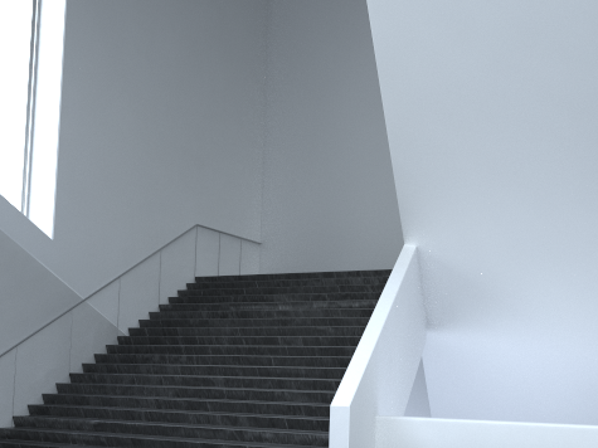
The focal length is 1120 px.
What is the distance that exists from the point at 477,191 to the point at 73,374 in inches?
302

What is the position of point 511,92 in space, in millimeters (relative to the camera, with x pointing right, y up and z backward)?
(2734, 1693, -14227)

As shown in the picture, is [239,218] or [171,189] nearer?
[171,189]

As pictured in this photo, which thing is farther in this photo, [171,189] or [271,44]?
[271,44]

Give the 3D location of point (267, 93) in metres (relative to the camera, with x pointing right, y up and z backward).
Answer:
(-0.74, 3.15, -27.32)

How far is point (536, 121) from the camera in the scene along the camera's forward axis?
14.3 meters

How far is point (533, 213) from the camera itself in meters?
15.7

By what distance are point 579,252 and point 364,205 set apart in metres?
9.83

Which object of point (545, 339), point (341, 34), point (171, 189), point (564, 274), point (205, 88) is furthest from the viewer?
point (341, 34)

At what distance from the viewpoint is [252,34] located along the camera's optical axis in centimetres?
2667

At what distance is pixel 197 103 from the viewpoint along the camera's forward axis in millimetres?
23897

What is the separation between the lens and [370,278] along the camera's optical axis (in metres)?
20.5

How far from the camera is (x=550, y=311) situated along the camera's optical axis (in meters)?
17.2

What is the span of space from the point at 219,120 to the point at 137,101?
3.59 meters

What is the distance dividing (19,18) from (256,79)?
845 centimetres

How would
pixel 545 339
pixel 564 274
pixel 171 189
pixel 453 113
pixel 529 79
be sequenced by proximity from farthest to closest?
1. pixel 171 189
2. pixel 545 339
3. pixel 564 274
4. pixel 453 113
5. pixel 529 79

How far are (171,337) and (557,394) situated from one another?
6790 mm

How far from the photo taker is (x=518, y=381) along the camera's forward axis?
63.1 feet

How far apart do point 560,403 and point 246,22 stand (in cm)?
1220

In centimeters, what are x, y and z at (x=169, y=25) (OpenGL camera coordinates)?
(-258, 397, -2281)

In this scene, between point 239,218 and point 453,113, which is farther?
point 239,218

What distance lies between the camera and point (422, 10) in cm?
1414

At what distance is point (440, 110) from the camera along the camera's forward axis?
50.2 feet
